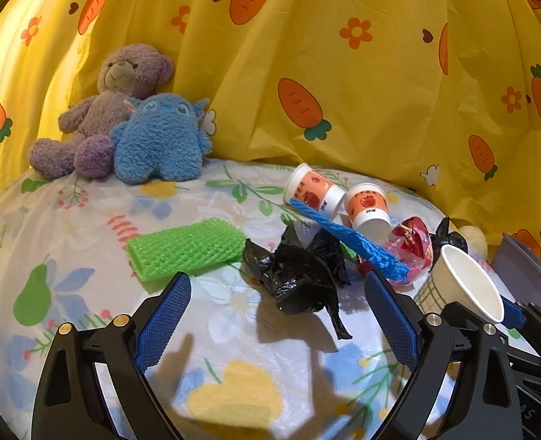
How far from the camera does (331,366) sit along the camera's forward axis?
0.148 meters

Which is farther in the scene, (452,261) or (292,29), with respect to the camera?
(292,29)

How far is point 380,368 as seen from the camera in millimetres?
144

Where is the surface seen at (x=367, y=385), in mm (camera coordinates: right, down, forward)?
(74, 130, 130)

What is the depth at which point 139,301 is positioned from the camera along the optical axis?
169 mm

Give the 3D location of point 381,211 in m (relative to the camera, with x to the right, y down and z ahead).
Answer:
(0.151, -0.011, 0.285)

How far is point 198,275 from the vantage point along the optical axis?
213 mm

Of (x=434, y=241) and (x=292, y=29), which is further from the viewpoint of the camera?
(x=292, y=29)

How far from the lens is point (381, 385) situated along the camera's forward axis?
0.130 meters

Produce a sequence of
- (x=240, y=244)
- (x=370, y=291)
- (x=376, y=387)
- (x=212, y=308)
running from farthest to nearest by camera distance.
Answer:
(x=240, y=244)
(x=212, y=308)
(x=376, y=387)
(x=370, y=291)

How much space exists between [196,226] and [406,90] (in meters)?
0.456

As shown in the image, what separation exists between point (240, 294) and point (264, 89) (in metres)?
0.346

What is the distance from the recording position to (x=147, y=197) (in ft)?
1.021

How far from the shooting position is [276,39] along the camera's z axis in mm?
306

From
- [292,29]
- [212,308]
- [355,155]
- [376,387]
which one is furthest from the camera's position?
[355,155]

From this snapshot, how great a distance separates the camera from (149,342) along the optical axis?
66 millimetres

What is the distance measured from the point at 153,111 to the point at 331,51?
1.288 feet

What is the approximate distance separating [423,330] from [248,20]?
54.2 centimetres

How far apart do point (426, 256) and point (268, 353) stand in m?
0.193

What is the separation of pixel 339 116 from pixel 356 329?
0.446 meters

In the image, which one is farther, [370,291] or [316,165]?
[316,165]

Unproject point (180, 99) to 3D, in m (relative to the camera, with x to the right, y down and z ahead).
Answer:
(-0.184, -0.241, 0.390)

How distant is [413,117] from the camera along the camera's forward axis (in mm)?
369
